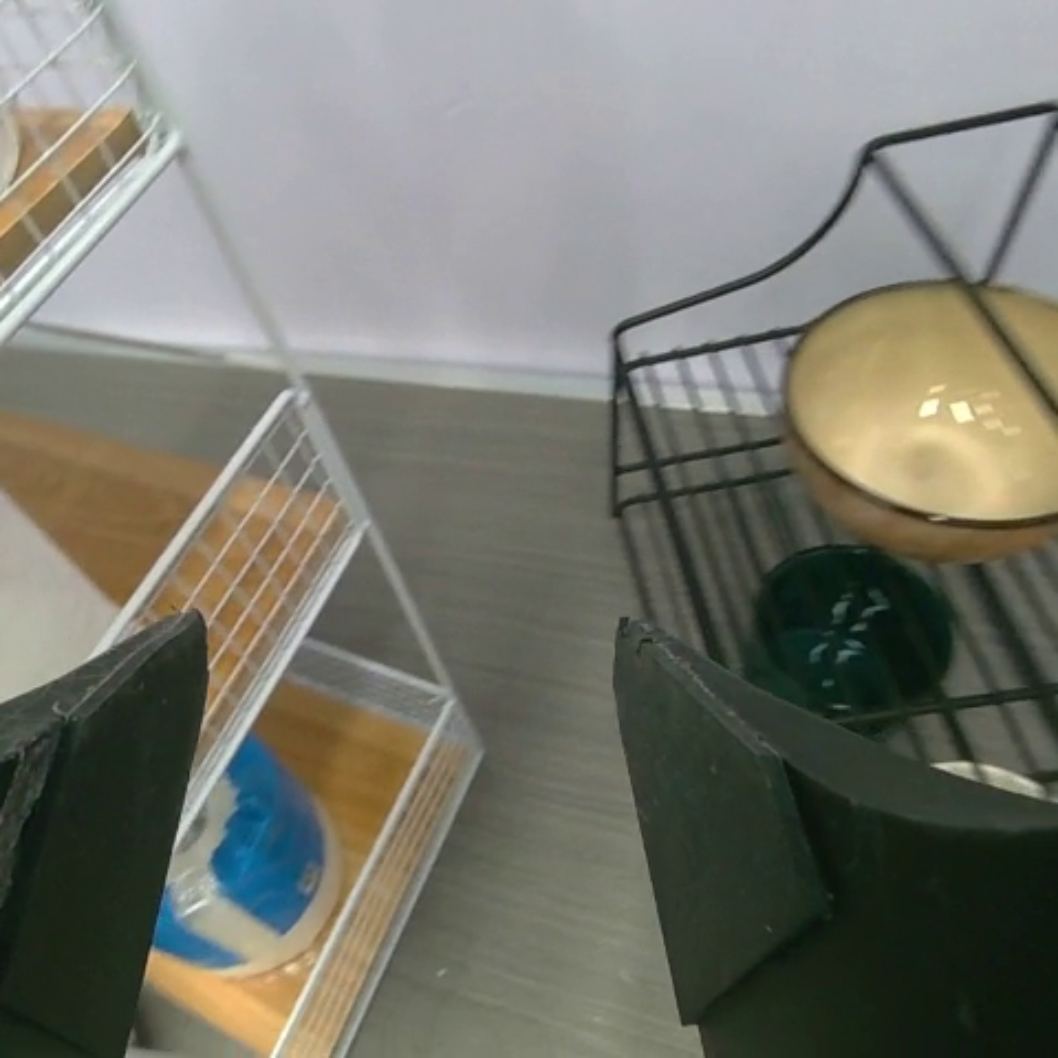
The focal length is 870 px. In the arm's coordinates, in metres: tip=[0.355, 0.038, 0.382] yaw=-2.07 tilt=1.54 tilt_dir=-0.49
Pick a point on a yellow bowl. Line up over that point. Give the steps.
Yellow bowl: pixel (926, 441)
Going straight down, the gripper lands at: (593, 1002)
Error right in the picture ≈ 0.185 m
Error up in the picture ≈ 0.193 m
Picture right, in the arm's axes = (cos(yaw), sin(yaw)) = (cos(-2.07), sin(-2.07)) = (-0.479, -0.878)
Picture up, in the arm's axes = (-sin(yaw), cos(yaw)) = (0.878, -0.479)
Move = error right × picture right + error up × picture up = 0.185 × (-0.479, -0.878) + 0.193 × (0.878, -0.479) = (0.081, -0.255) m
Goal = tip + move = (0.355, 0.038) + (0.081, -0.255) = (0.436, -0.217) m
Length of the move = √(0.081² + (-0.255)²) = 0.268 m
Lined up to begin with (within 0.02 m)? 0.268 ≥ 0.02, so no
